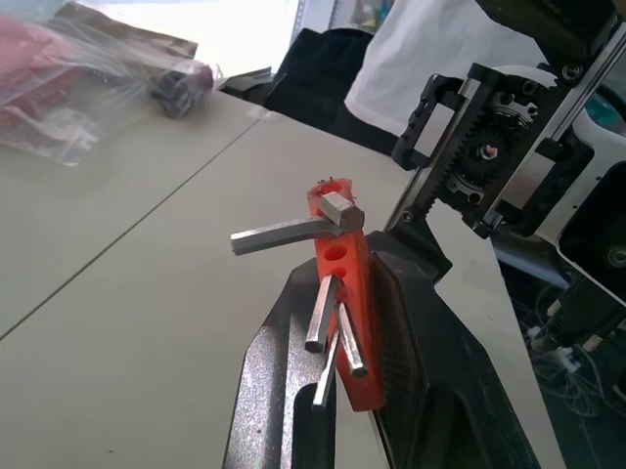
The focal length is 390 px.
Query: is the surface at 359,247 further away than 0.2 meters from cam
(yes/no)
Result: No.
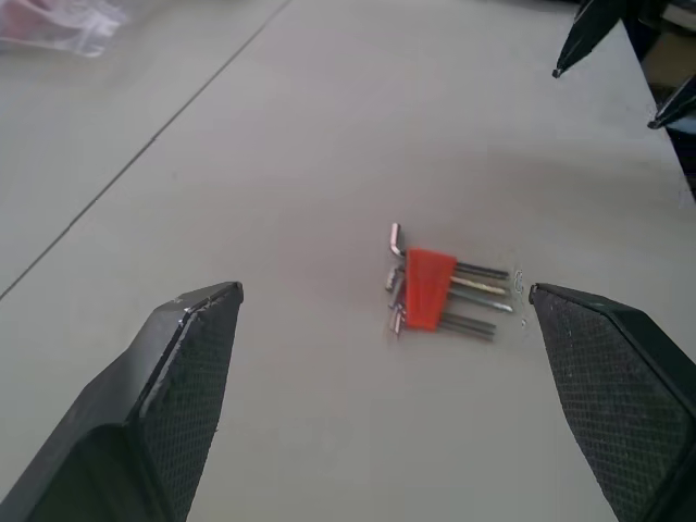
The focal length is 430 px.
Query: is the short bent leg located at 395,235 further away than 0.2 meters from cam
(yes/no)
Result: Yes.
